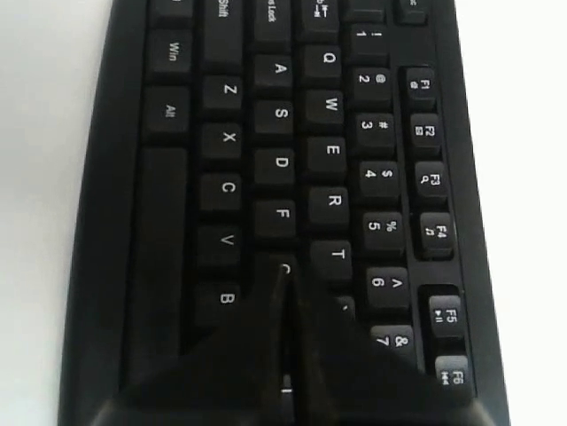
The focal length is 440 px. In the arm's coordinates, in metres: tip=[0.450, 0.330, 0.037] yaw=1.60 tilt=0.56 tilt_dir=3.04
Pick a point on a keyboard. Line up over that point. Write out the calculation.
Keyboard: at (290, 132)
Going straight down, the gripper lands at: (280, 311)
Gap right in the picture ≈ 0.004 m
Gap up in the picture ≈ 0.063 m
Picture right, in the arm's axes = (cos(yaw), sin(yaw)) = (cos(1.60), sin(1.60)) = (-0.029, 1.000)
Picture up, in the arm's axes = (-sin(yaw), cos(yaw)) = (-1.000, -0.029)
Move = gap right × picture right + gap up × picture up = 0.004 × (-0.029, 1.000) + 0.063 × (-1.000, -0.029) = (-0.063, 0.002) m
Target = tip + move = (0.450, 0.330) + (-0.063, 0.002) = (0.387, 0.332) m
Length of the move = √((-0.063)² + 0.002²) = 0.063 m
Lined up before moving (within 0.02 m)? 0.063 ≥ 0.02, so no
